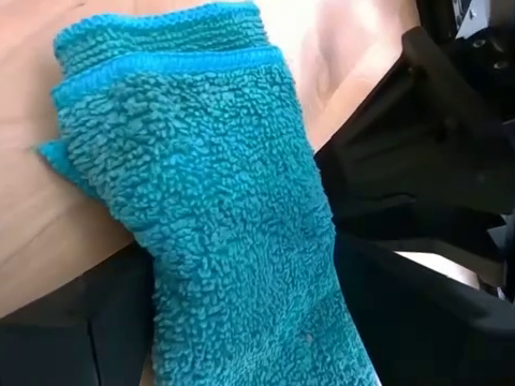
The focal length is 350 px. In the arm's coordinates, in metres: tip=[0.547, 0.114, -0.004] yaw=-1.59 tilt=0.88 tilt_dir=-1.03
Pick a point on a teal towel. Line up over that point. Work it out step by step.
Teal towel: pixel (185, 146)
Spot straight below the gripper: (245, 253)
Error right in the image ≈ -0.033 m
Error up in the image ≈ 0.028 m
Image right, in the arm's axes = (cos(yaw), sin(yaw)) = (cos(-1.59), sin(-1.59)) = (-0.019, -1.000)
Image up, in the arm's axes = (-sin(yaw), cos(yaw)) = (1.000, -0.019)
Move = error right × image right + error up × image up = -0.033 × (-0.019, -1.000) + 0.028 × (1.000, -0.019) = (0.029, 0.032) m
New position = tip + move = (0.547, 0.114) + (0.029, 0.032) = (0.576, 0.146) m
Length of the move = √(0.029² + 0.032²) = 0.043 m
Lined up already (within 0.02 m)? 0.043 ≥ 0.02, so no
